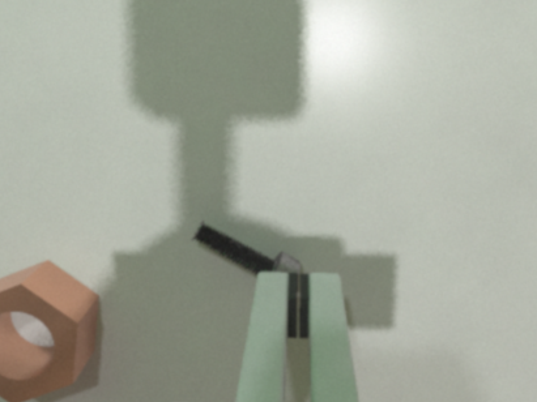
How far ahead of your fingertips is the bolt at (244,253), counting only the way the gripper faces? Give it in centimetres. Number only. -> 3.2
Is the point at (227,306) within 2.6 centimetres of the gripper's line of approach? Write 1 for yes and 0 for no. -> 0
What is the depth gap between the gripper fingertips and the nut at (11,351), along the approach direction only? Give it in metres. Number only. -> 0.030
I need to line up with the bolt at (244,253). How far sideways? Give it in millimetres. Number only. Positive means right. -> -18
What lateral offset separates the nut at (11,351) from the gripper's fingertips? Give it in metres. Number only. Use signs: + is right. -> -0.102
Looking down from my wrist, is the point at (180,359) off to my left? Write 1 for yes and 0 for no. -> 1
